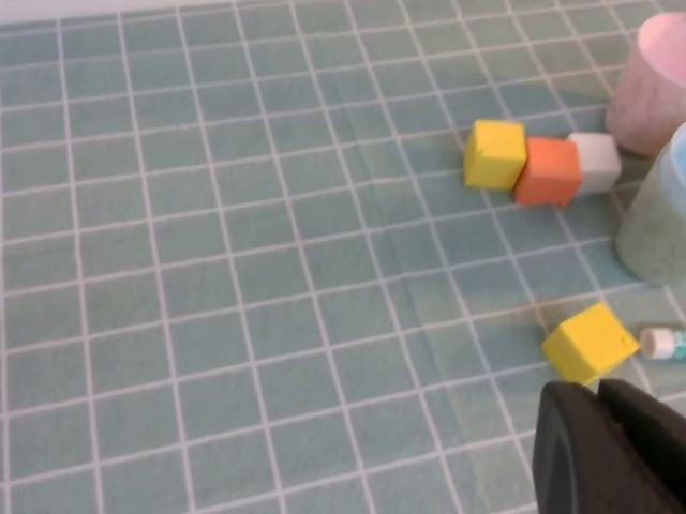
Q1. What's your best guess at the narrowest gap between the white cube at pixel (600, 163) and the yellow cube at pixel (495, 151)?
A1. 1.4 inches

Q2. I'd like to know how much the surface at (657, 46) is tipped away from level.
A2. 30°

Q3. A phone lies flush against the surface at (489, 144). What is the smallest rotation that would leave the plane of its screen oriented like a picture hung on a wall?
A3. 89°

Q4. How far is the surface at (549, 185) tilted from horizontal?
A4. 89°

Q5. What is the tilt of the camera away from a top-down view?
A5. 31°

